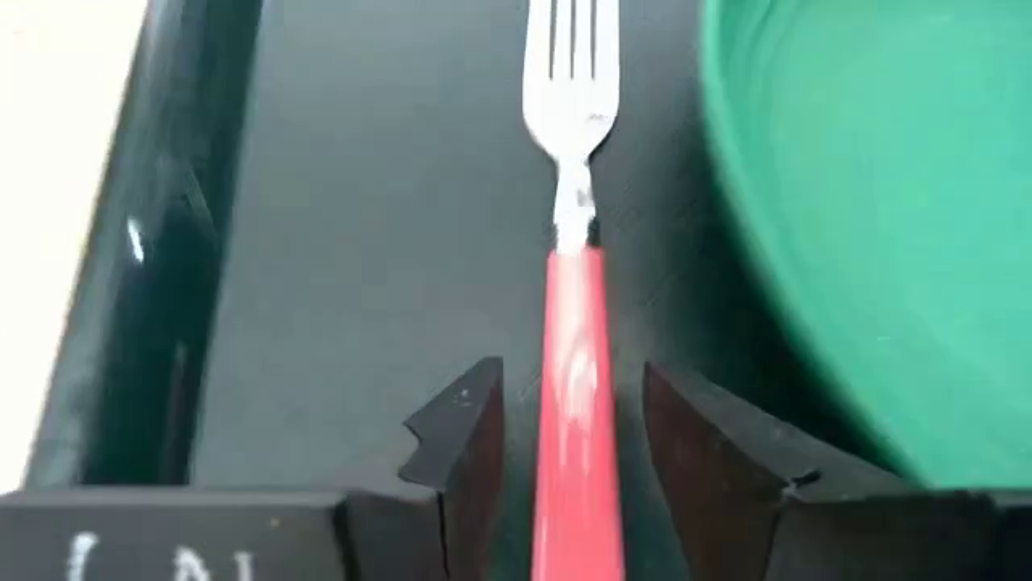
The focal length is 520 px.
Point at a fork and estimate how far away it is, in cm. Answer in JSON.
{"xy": [571, 63], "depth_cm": 15.6}
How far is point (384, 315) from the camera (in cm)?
13.1
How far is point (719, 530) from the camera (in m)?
0.07
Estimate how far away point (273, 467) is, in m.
0.12
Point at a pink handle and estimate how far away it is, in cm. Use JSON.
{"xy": [578, 541], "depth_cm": 10.3}
